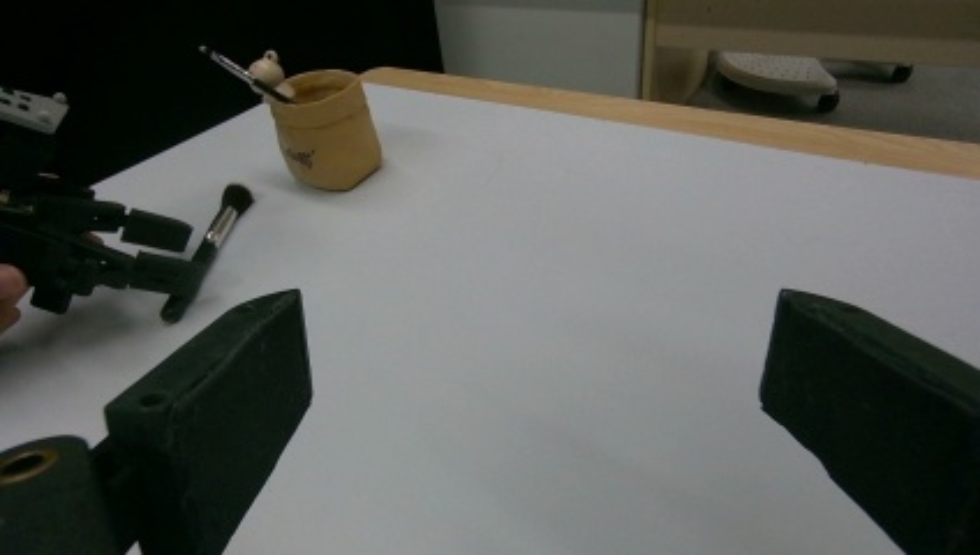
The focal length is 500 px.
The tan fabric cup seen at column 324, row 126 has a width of 74 mm.
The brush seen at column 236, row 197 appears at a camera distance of 411 mm.
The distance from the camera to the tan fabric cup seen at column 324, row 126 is 380 mm.
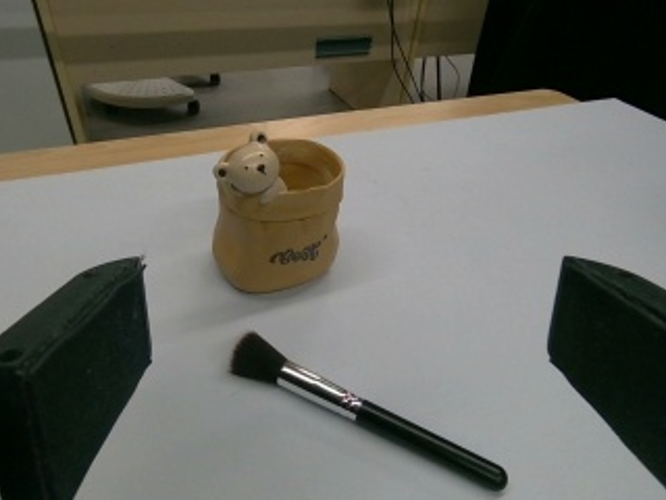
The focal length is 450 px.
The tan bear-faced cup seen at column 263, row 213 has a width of 71 mm.
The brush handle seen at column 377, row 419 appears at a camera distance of 222 mm.
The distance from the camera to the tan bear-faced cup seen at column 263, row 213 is 255 mm.
